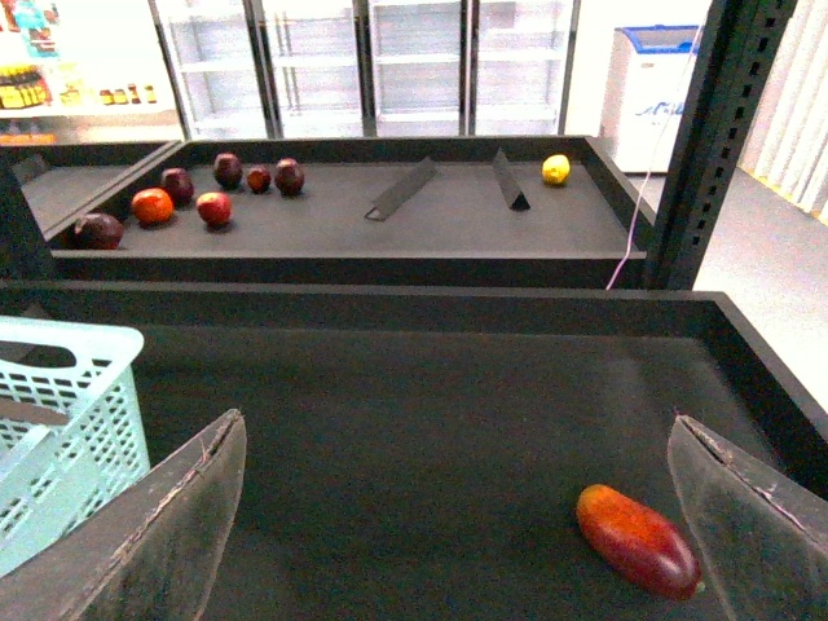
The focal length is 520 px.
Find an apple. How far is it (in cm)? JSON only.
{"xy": [214, 206], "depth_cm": 114.4}
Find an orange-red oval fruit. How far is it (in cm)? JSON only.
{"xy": [637, 540], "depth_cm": 46.7}
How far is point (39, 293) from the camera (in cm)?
85.2
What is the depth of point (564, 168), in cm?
133.5
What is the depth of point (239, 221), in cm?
118.6
